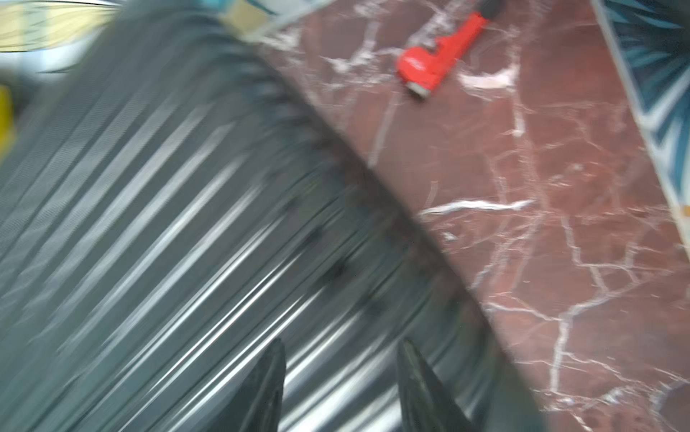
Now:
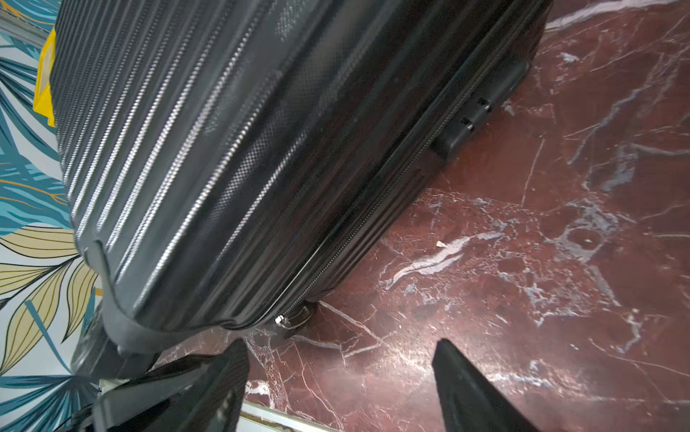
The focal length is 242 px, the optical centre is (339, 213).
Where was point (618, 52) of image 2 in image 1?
[478, 238]
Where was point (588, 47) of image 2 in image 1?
[461, 231]
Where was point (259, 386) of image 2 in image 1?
out of view
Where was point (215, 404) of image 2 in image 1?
on the gripper
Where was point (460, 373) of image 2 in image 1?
on the gripper
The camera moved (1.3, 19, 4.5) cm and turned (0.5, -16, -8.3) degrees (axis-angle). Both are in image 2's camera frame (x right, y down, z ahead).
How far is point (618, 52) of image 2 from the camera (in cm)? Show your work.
In image 1: (478, 238)
Lens distortion: small, but non-square pixels can throw off triangulation
Depth ≈ 20.4 cm
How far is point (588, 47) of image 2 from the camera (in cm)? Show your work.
In image 1: (461, 231)
Lens distortion: small, but non-square pixels can throw off triangulation
Depth ≈ 21.4 cm
